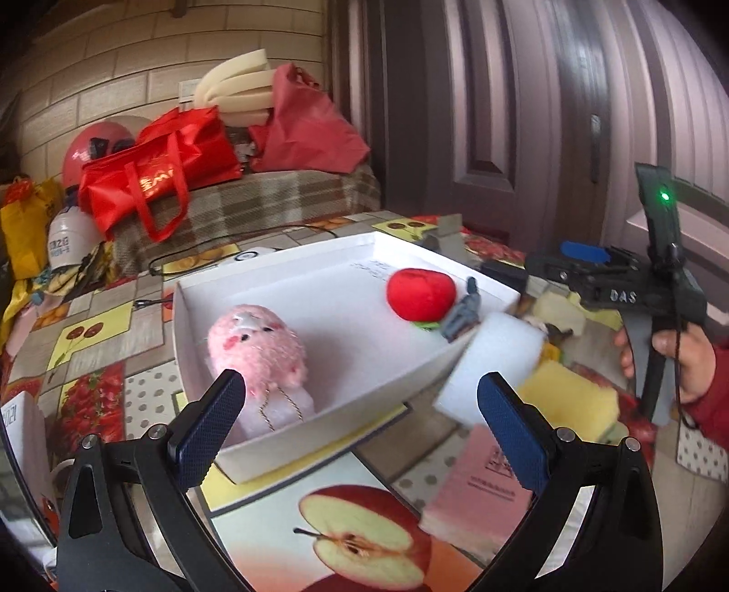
1. Need the farther of pixel (511,409) and pixel (310,428) from the camera.
Pixel (310,428)
2. Need depth of pixel (517,195) from the camera. Roughly is fine.
63 centimeters
3. What's the range from the camera to pixel (279,410)? Roughly is fine.
15 centimeters
